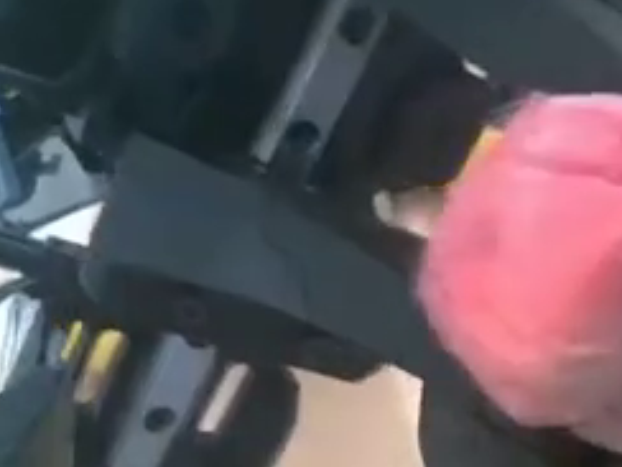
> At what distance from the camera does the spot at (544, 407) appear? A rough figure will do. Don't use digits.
Three inches.
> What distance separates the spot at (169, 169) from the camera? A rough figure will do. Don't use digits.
Five inches.
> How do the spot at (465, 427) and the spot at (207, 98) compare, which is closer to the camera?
The spot at (465, 427).
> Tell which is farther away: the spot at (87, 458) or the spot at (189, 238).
The spot at (87, 458).
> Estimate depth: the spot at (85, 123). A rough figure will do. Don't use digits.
Six inches.
